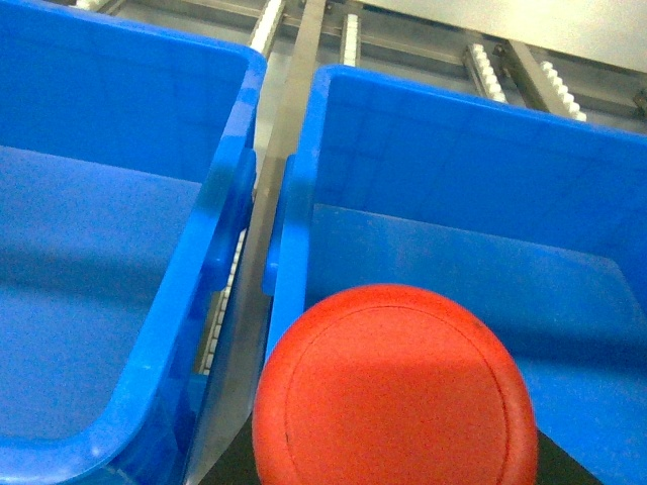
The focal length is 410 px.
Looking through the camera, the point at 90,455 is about 13.7 centimeters away.
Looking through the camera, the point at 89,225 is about 38.8 centimeters away.
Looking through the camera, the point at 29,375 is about 29.8 centimeters away.
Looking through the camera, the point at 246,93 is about 29.8 centimeters away.
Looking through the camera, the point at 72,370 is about 30.6 centimeters away.
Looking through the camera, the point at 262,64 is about 32.6 centimeters away.
